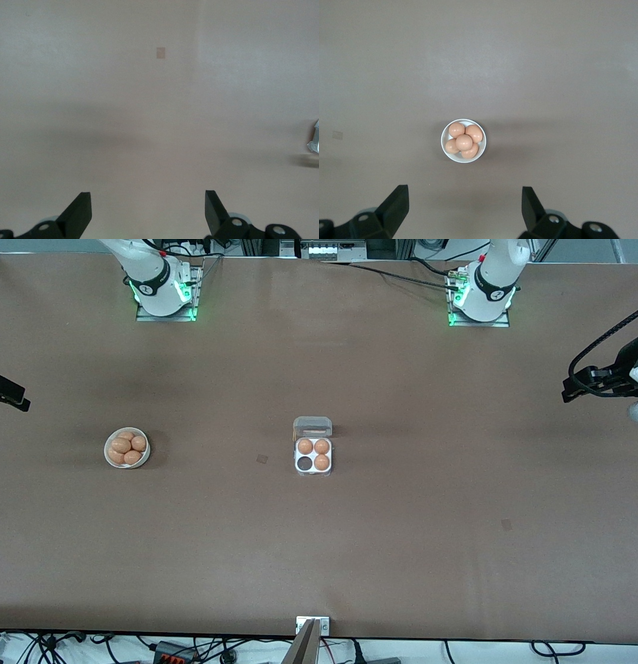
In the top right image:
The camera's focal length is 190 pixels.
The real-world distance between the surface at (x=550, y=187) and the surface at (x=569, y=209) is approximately 9.8 cm.
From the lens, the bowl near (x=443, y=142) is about 51.4 cm away.
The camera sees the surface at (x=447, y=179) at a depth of 57.2 cm.
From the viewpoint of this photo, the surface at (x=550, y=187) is 57.2 cm away.
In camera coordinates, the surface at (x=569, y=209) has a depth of 58.2 cm.
